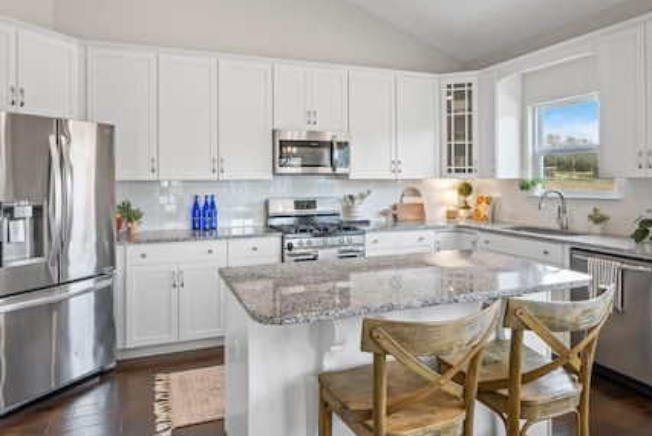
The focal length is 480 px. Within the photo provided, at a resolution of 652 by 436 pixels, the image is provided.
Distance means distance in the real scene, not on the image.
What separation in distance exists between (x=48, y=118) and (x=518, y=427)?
3062mm

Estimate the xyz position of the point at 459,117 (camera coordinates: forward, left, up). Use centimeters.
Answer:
(518, -142, 108)

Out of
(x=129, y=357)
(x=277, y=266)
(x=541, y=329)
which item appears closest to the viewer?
(x=541, y=329)

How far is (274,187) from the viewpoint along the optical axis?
483cm

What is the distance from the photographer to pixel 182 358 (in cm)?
387

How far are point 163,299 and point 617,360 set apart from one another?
131 inches

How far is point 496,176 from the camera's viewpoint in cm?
488

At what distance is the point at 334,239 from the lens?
440 centimetres

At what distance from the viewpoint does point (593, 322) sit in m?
1.72

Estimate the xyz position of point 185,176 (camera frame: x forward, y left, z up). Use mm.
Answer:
(4200, 1223, 361)

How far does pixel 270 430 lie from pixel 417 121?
155 inches

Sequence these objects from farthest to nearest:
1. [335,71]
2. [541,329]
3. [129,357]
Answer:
1. [335,71]
2. [129,357]
3. [541,329]

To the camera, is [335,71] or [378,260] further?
[335,71]

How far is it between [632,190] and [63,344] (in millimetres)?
4317

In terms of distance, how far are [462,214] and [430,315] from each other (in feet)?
11.8

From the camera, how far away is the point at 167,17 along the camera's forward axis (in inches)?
175

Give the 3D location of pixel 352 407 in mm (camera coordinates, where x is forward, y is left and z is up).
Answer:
(1635, -89, -637)

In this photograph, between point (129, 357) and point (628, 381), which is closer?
point (628, 381)

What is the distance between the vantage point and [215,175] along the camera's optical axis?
4.30 m

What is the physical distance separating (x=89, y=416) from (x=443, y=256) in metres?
2.30

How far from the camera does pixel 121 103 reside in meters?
3.97

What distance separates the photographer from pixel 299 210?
489 cm

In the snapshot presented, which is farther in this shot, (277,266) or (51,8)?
(51,8)
